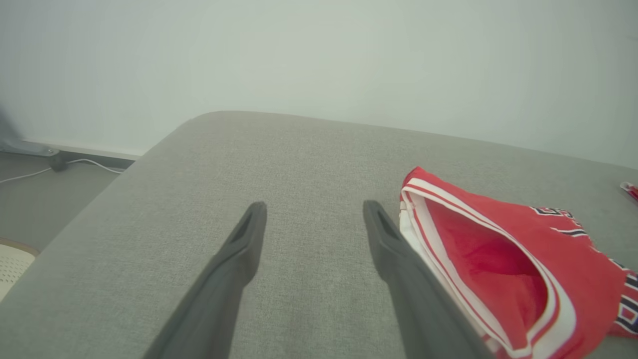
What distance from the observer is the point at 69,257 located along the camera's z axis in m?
0.215

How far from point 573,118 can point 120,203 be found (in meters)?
0.953

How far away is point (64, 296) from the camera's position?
189 millimetres

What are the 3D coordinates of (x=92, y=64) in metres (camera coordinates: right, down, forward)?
(-0.669, -0.370, 0.675)

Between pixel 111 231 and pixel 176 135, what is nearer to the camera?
pixel 111 231

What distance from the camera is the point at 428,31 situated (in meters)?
0.530

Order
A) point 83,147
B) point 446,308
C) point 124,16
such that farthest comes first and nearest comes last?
point 83,147, point 124,16, point 446,308

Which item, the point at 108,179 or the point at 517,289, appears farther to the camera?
the point at 108,179

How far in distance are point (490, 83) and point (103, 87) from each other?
1.090 meters

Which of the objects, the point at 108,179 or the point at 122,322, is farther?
the point at 108,179

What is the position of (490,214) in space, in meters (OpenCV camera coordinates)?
(0.146, 0.020, 0.205)

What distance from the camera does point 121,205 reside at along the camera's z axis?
265 mm

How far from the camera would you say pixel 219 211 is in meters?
0.262

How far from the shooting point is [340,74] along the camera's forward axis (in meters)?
0.610

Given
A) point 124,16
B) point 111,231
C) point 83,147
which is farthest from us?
point 83,147

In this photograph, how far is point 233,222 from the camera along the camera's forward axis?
0.251 metres

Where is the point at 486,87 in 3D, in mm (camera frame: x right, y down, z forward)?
(408, -252, 583)

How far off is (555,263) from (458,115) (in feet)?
1.821

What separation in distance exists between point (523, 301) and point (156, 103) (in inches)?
36.55

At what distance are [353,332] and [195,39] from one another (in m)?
0.732

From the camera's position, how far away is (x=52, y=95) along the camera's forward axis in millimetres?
759

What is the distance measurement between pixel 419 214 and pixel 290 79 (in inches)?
21.34

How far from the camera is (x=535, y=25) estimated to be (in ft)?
1.622
